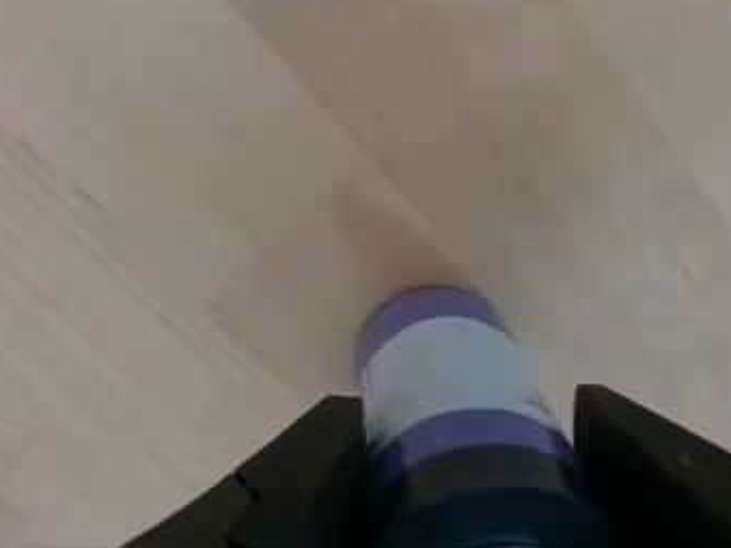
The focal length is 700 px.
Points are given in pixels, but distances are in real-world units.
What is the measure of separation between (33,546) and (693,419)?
0.166 meters

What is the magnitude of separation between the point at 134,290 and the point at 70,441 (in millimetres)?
41

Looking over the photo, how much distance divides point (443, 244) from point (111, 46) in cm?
7.5

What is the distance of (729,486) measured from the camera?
70 millimetres

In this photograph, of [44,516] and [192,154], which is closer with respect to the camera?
[192,154]

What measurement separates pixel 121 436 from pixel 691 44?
0.149 m

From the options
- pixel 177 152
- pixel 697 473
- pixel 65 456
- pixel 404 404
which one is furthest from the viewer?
pixel 65 456

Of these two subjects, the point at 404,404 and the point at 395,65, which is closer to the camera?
the point at 404,404

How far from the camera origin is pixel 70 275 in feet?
0.485

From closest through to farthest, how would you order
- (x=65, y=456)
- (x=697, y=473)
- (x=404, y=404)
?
(x=697, y=473)
(x=404, y=404)
(x=65, y=456)

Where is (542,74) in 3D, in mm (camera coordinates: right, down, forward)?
(35, -40, 139)

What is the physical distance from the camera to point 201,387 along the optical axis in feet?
0.522

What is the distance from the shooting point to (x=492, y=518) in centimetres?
7.2

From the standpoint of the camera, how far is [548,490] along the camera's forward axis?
0.245 feet

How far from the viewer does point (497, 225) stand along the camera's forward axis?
14.9 cm

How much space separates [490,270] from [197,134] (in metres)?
0.067

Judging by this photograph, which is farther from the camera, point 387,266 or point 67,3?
point 387,266

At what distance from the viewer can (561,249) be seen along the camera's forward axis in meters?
0.152

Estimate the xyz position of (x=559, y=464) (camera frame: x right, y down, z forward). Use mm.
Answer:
(23, 23, 81)

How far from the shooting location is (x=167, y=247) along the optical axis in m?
0.147

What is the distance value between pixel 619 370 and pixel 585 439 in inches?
2.92

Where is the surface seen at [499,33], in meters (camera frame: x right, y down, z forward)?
(0.026, -0.046, 0.135)

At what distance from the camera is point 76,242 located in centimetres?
14.6
